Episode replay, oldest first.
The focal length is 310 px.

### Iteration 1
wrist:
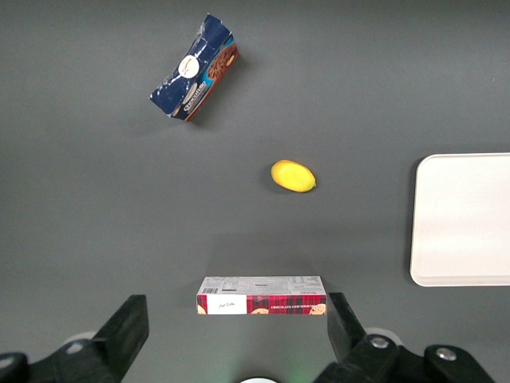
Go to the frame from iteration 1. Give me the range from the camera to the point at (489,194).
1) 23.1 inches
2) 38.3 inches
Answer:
1

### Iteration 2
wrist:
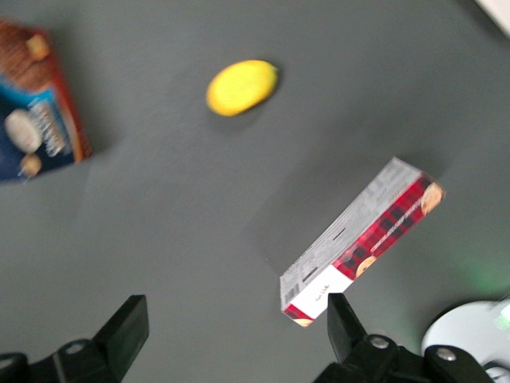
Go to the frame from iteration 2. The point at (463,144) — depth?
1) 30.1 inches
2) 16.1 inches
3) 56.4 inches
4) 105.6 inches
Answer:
2
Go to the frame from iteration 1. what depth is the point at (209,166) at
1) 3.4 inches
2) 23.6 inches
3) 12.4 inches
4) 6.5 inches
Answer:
2

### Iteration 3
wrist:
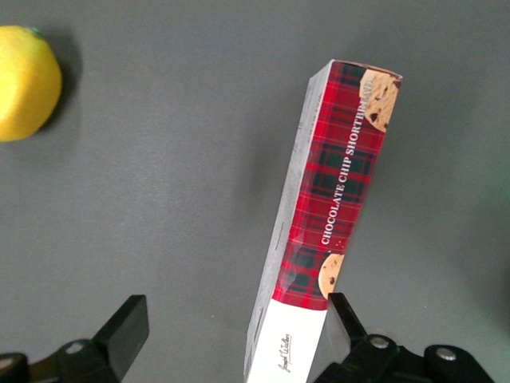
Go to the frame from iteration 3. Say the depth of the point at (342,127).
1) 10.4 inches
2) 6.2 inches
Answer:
2

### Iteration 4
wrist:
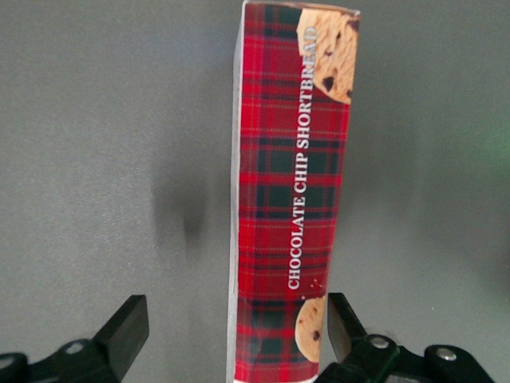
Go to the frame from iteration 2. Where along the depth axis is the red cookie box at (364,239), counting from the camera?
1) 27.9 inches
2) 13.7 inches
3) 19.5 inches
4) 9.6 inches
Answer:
2
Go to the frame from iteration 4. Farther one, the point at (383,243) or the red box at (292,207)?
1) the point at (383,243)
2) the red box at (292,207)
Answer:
1
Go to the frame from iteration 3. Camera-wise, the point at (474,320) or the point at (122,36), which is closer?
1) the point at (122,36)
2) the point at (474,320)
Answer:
1
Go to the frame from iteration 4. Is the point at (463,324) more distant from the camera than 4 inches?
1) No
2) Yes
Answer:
2
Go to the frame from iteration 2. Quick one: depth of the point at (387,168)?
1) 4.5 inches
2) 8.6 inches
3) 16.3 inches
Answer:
3
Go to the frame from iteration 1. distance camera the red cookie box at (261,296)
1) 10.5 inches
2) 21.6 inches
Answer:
2
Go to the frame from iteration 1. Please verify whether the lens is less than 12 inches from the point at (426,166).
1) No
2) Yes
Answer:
1
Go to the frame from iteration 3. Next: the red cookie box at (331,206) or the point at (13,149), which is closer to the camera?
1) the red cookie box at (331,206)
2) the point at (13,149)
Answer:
1
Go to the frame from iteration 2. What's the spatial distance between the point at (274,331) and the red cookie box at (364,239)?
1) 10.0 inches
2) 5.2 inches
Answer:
1
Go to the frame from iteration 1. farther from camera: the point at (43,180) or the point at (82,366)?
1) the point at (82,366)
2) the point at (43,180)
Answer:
2
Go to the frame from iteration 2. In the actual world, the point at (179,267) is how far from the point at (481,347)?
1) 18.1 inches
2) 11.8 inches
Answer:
1
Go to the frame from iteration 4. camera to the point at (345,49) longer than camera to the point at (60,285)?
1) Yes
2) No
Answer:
2
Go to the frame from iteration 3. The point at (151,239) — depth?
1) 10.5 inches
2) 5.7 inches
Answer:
1
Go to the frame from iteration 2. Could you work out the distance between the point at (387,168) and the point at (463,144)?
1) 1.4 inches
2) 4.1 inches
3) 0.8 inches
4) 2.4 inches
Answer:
2
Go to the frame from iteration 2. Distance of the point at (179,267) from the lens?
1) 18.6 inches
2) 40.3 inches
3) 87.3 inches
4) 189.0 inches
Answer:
1
